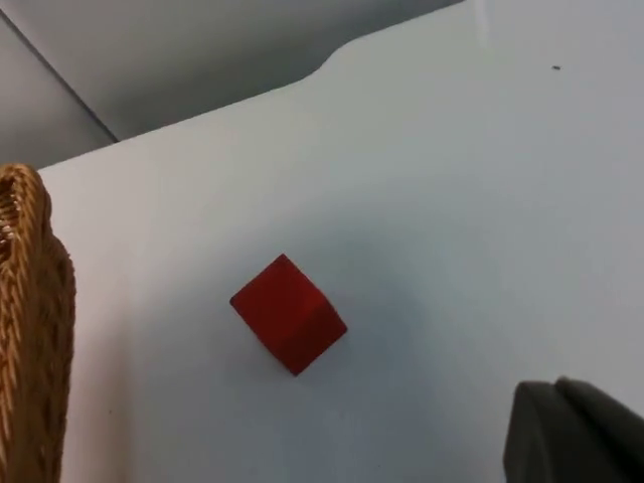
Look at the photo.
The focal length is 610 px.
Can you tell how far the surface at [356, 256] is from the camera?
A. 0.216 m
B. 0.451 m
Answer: B
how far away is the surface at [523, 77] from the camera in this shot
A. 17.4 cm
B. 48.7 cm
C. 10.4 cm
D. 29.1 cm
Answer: B
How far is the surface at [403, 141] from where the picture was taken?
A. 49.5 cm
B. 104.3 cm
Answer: A
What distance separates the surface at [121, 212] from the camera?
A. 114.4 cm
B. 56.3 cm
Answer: B
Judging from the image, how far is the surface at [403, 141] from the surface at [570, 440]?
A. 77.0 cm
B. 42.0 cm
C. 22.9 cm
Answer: B
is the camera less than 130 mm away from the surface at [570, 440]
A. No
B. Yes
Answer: B
